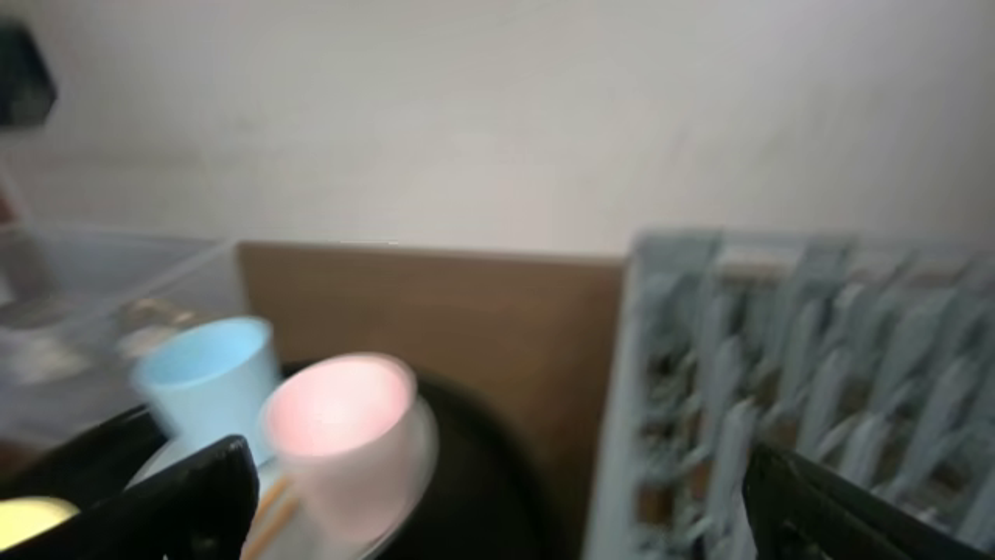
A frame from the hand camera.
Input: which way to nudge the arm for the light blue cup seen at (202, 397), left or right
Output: left
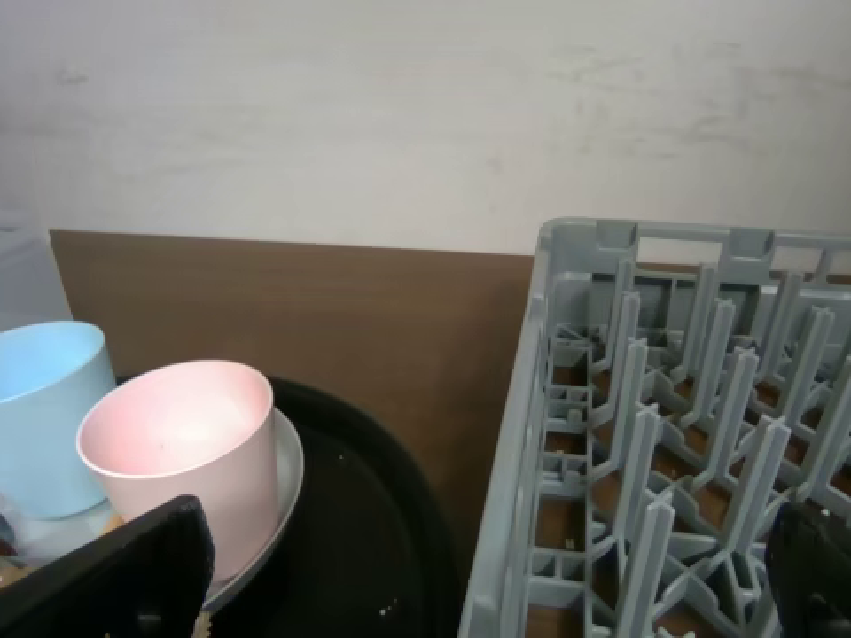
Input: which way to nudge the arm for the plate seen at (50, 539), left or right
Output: left
